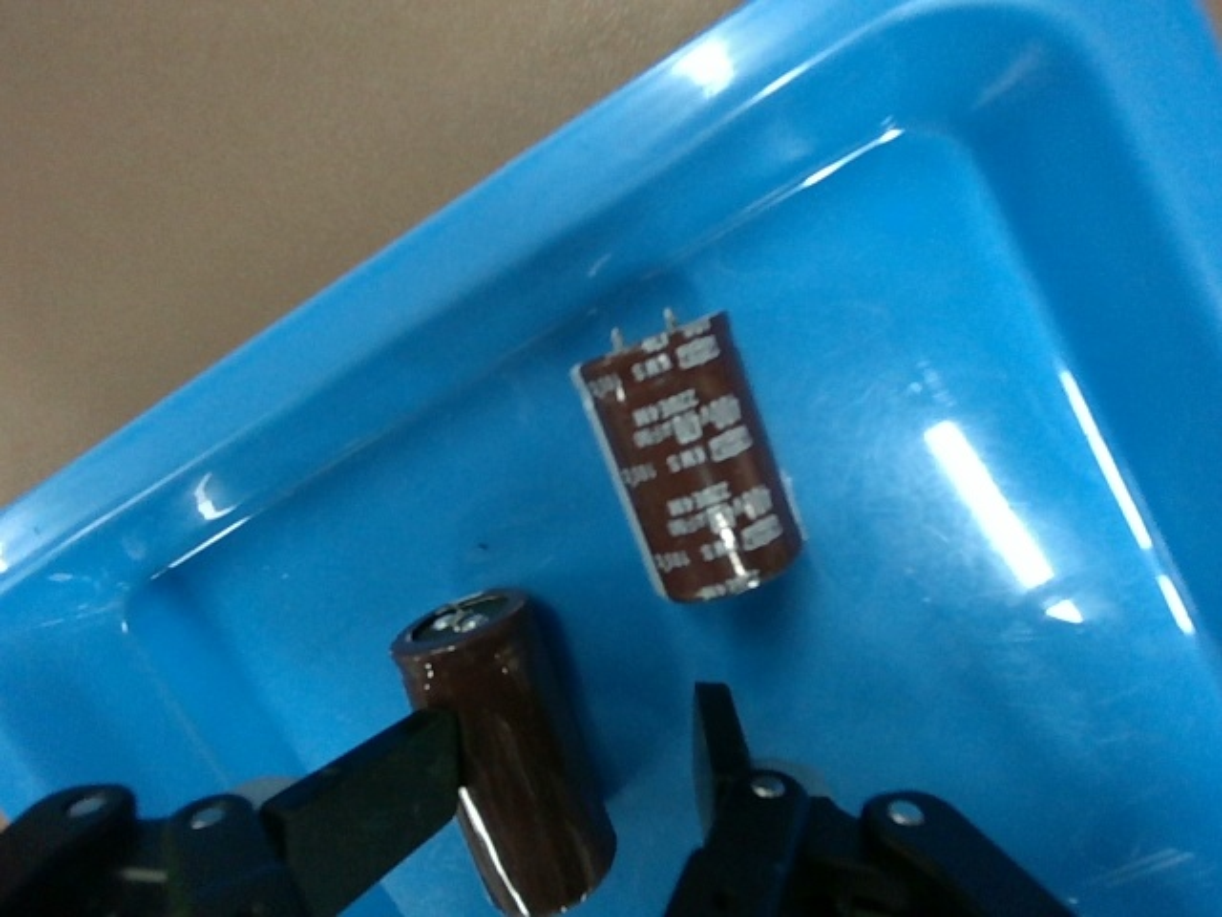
Measured end to end, the dark brown capacitor at <673, 411> is approximately 45 millimetres.
The brown cylindrical capacitor at <472, 660> lies at a distance from the blue tray at <948, 209> of about 123 millimetres.
Width-wise, the dark brown capacitor at <673, 411> comes in at 26 millimetres.
Between the dark brown capacitor at <673, 411> and the brown cylindrical capacitor at <472, 660>, the lens is nearest to the dark brown capacitor.
